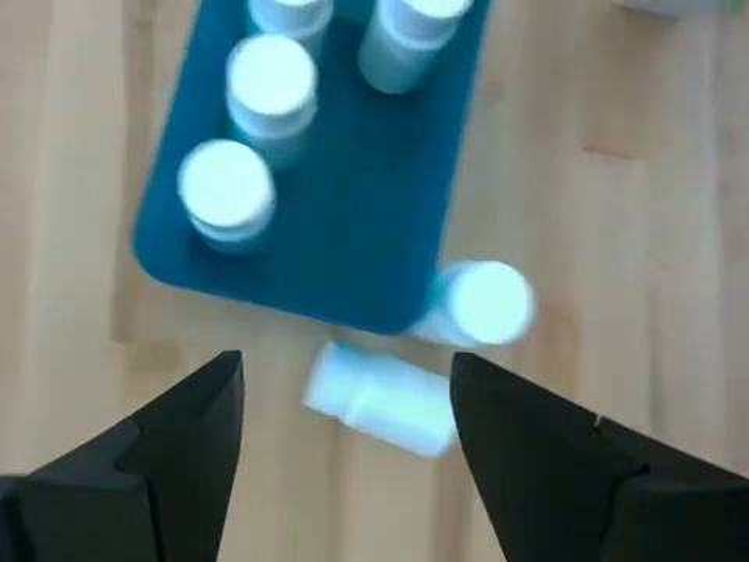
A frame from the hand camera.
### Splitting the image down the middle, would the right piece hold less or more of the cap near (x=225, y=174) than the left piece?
less

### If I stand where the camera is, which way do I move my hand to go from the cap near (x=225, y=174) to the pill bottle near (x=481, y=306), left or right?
right

